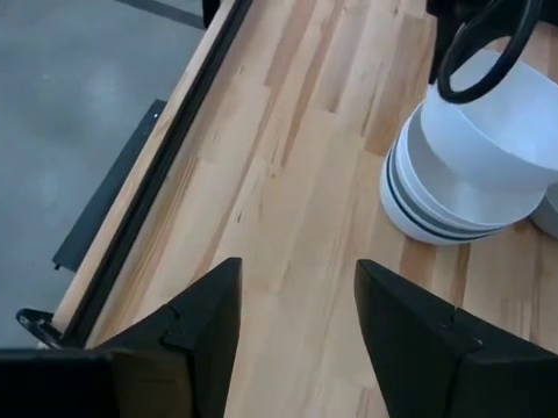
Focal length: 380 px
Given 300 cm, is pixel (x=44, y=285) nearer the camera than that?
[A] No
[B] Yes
[B]
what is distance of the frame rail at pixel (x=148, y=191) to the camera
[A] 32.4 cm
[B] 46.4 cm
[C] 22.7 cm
[B]
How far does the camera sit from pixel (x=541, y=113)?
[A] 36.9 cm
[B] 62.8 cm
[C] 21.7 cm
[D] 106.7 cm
[A]
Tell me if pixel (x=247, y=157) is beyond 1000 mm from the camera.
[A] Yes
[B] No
[B]
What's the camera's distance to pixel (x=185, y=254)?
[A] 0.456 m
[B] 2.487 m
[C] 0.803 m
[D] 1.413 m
[A]
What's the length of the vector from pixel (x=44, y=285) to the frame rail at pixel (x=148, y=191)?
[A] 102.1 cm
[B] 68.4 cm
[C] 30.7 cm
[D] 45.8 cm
[A]
